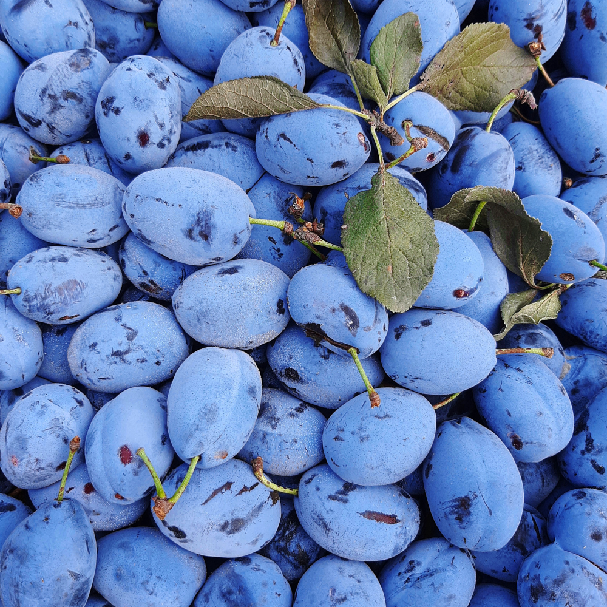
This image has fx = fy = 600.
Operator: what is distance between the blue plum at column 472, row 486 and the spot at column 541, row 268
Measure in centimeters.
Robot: 8.1 centimeters
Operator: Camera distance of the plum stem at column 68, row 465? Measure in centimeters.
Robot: 18.4 centimeters
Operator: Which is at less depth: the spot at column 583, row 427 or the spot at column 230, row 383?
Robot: the spot at column 230, row 383
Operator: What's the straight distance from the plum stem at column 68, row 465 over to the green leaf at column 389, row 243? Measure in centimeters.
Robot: 12.2 centimeters
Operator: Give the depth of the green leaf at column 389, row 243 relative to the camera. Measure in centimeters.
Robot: 19.3 centimeters
